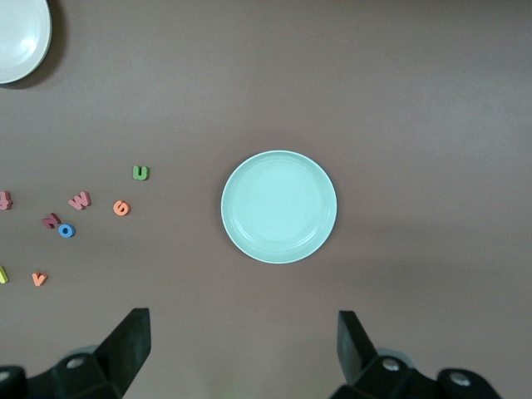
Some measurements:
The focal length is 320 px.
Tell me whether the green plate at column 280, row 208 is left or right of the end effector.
right
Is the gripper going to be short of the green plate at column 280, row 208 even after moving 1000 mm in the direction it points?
Nope.
